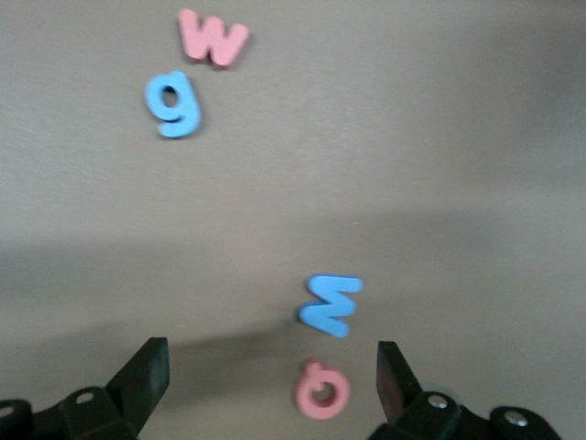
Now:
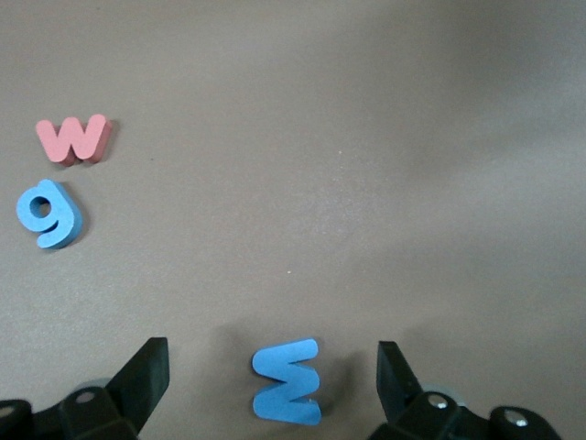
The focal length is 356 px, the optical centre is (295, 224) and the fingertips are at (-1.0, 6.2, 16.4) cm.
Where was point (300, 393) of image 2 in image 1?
[338, 313]
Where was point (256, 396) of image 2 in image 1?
[305, 307]
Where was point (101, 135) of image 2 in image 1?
[238, 46]
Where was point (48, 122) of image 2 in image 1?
[193, 13]
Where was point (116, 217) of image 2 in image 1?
[230, 128]
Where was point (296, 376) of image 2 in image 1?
[339, 301]
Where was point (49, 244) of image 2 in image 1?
[169, 134]
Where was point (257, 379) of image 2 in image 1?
[310, 294]
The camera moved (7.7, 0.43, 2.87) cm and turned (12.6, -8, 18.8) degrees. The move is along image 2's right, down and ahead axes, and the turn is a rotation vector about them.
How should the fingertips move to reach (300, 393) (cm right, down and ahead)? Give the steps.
Match in image 1: (338, 313)
Lens distortion: small
Without the rotation = (338, 313) rotated by (-12.6, 8, -18.8) degrees = (438, 376)
Shift in x = 438 - 300 = 138 px
Pixels from centre = 438 - 295 = 143 px
Depth = (focal length * move right - pixels from centre * move ahead) / shift = (356 * 7.7 - 143 * 2.87) / 138 = (2741.2 - 410.41) / 138 = 2330.79 / 138 = 16.9 cm
Right of the camera = (x - centre x) * depth / focal length = (300 - 295) * 16.9 / 356 = 0.2 cm
Down from the camera = (y - centre y) * depth / focal length = (393 - 224) * 16.9 / 356 = 8.0 cm
From the fingertips = (right, down, depth) - fingertips = (0.2, 8.0, 16.9) - (-1.0, 6.2, 16.4) = (1.2, 1.8, 0.5) cm
Would the fingertips close on that exact spot? no
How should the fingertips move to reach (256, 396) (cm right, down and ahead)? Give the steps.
Match in image 1: (305, 307)
Lens distortion: small
Without the rotation = (305, 307) rotated by (-12.6, 8, -18.8) degrees = (400, 379)
Shift in x = 400 - 256 = 144 px
Pixels from centre = 400 - 295 = 105 px
Depth = (focal length * move right - pixels from centre * move ahead) / shift = (356 * 7.7 - 105 * 2.87) / 144 = (2741.2 - 301.35) / 144 = 2439.85 / 144 = 16.9 cm
Right of the camera = (x - centre x) * depth / focal length = (256 - 295) * 16.9 / 356 = -1.9 cm
Down from the camera = (y - centre y) * depth / focal length = (396 - 224) * 16.9 / 356 = 8.2 cm
From the fingertips = (right, down, depth) - fingertips = (-1.9, 8.2, 16.9) - (-1.0, 6.2, 16.4) = (-0.9, 2.0, 0.5) cm
Would the fingertips close on that exact spot? no
